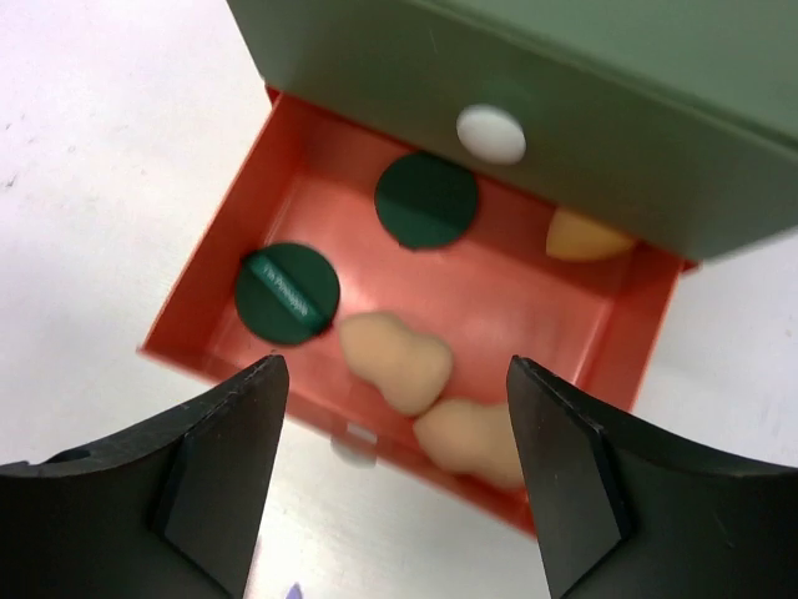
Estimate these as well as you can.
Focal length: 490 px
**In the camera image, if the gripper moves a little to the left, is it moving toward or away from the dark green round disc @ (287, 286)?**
toward

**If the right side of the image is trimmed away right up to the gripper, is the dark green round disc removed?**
no

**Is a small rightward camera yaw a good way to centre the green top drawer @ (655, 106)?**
yes

